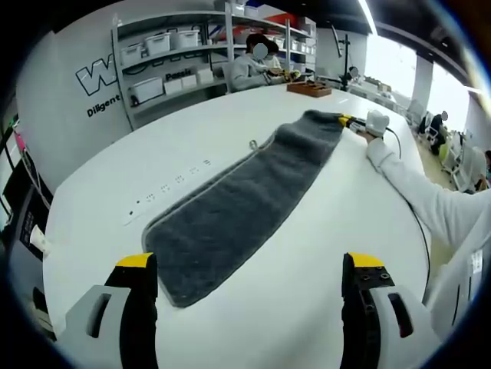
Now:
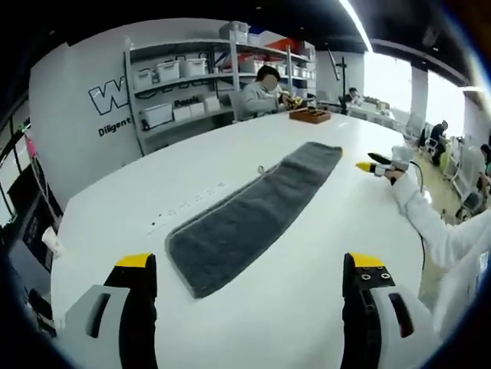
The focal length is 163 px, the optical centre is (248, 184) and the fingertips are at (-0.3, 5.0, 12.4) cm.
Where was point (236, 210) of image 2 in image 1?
[223, 195]
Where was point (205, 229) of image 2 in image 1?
[186, 220]
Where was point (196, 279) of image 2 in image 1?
[175, 286]
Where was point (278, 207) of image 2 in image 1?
[272, 192]
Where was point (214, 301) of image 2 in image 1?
[198, 311]
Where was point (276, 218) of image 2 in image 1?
[270, 206]
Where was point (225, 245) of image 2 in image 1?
[209, 242]
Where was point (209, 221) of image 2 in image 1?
[191, 209]
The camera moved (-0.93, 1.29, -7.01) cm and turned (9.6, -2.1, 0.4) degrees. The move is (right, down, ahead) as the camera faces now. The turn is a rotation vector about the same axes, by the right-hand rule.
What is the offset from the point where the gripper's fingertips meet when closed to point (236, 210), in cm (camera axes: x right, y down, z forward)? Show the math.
Match in image 1: (223, 195)
Lens distortion: small
Without the rotation = (223, 195) rotated by (-9.6, 2.1, -0.4) degrees = (229, 223)
Parallax in y = 223 − 210 = 13 px
Pixels from centre = 223 − 184 = 39 px
Depth = (focal length × move down − pixels from centre × move ahead) ÷ parallax = (163 × 1.29 − 39 × (-7.01)) ÷ 13 = (210.27 − (-273.39)) ÷ 13 = 483.66 ÷ 13 = 37.2 cm
Right of the camera = (x − centre x) × depth ÷ focal length = (236 − 248) × 37.2 ÷ 163 = -2.7 cm
Down from the camera = (y − centre y) × depth ÷ focal length = (210 − 184) × 37.2 ÷ 163 = 5.9 cm
From the fingertips = (right, down, depth) − fingertips = (-2.7, 5.9, 37.2) − (-0.3, 5.0, 12.4) = (-2.4, 0.9, 24.8) cm
Would closing now pinch that exact spot? no
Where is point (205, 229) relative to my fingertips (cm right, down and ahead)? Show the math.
Match in image 1: (186, 220)
Lens distortion: small
Without the rotation = (186, 220) rotated by (-9.6, 2.1, -0.4) degrees = (190, 250)
Parallax in y = 250 − 229 = 21 px
Pixels from centre = 250 − 184 = 66 px
Depth = (focal length × move down − pixels from centre × move ahead) ÷ parallax = (163 × 1.29 − 66 × (-7.01)) ÷ 21 = (210.27 − (-462.66)) ÷ 21 = 672.93 ÷ 21 = 32.0 cm
Right of the camera ≈ -8.8 cm
Down from the camera ≈ 9.3 cm
From the fingertips = (right, down, depth) − fingertips = (-8.8, 9.3, 32.0) − (-0.3, 5.0, 12.4) = (-8.5, 4.3, 19.6) cm
Would closing now pinch that exact spot? no
